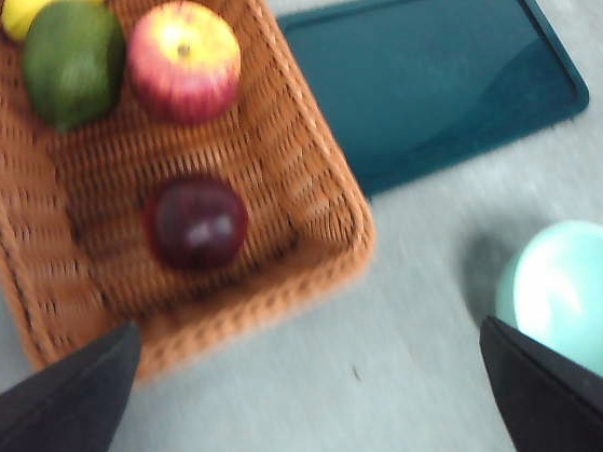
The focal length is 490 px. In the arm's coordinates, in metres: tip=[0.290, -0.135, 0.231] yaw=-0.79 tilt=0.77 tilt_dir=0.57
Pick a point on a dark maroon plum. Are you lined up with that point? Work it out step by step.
Dark maroon plum: pixel (194, 222)
Spot straight below the gripper: (251, 385)
Error right in the picture ~ -0.041 m
Error up in the picture ~ 0.080 m
Picture right, in the arm's axes = (cos(yaw), sin(yaw)) = (cos(-0.79), sin(-0.79)) = (0.704, -0.710)
Picture up, in the arm's axes = (-sin(yaw), cos(yaw)) = (0.710, 0.704)
Move = error right * picture right + error up * picture up = -0.041 * (0.704, -0.710) + 0.080 * (0.710, 0.704) = (0.028, 0.085) m
Target = tip + move = (0.290, -0.135) + (0.028, 0.085) = (0.318, -0.050) m
Length of the move = sqrt(0.028**2 + 0.085**2) = 0.089 m
Lined up (within 0.02 m)? 0.089 >= 0.02, so no
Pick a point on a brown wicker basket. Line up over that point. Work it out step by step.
Brown wicker basket: pixel (315, 172)
Spot straight below the gripper: (251, 385)
Error right in the picture ~ 0.031 m
Error up in the picture ~ 0.126 m
Picture right, in the arm's axes = (cos(yaw), sin(yaw)) = (cos(-0.79), sin(-0.79)) = (0.704, -0.710)
Picture up, in the arm's axes = (-sin(yaw), cos(yaw)) = (0.710, 0.704)
Move = error right * picture right + error up * picture up = 0.031 * (0.704, -0.710) + 0.126 * (0.710, 0.704) = (0.111, 0.067) m
Target = tip + move = (0.290, -0.135) + (0.111, 0.067) = (0.401, -0.068) m
Length of the move = sqrt(0.111**2 + 0.067**2) = 0.130 m
Lined up before the move (within 0.02 m)? 0.130 >= 0.02, so no
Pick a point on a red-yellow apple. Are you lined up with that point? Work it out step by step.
Red-yellow apple: pixel (183, 60)
Spot straight below the gripper: (251, 385)
Error right in the picture ~ -0.053 m
Error up in the picture ~ 0.174 m
Picture right, in the arm's axes = (cos(yaw), sin(yaw)) = (cos(-0.79), sin(-0.79)) = (0.704, -0.710)
Picture up, in the arm's axes = (-sin(yaw), cos(yaw)) = (0.710, 0.704)
Move = error right * picture right + error up * picture up = -0.053 * (0.704, -0.710) + 0.174 * (0.710, 0.704) = (0.086, 0.160) m
Target = tip + move = (0.290, -0.135) + (0.086, 0.160) = (0.376, 0.025) m
Length of the move = sqrt(0.086**2 + 0.160**2) = 0.182 m
Lined up (within 0.02 m)? 0.182 >= 0.02, so no
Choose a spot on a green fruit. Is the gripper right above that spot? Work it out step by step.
Green fruit: pixel (72, 62)
Spot straight below the gripper: (251, 385)
Error right in the picture ~ -0.116 m
Error up in the picture ~ 0.173 m
Picture right, in the arm's axes = (cos(yaw), sin(yaw)) = (cos(-0.79), sin(-0.79)) = (0.704, -0.710)
Picture up, in the arm's axes = (-sin(yaw), cos(yaw)) = (0.710, 0.704)
Move = error right * picture right + error up * picture up = -0.116 * (0.704, -0.710) + 0.173 * (0.710, 0.704) = (0.041, 0.204) m
Target = tip + move = (0.290, -0.135) + (0.041, 0.204) = (0.331, 0.069) m
Length of the move = sqrt(0.041**2 + 0.204**2) = 0.208 m
Lined up (within 0.02 m)? 0.208 >= 0.02, so no
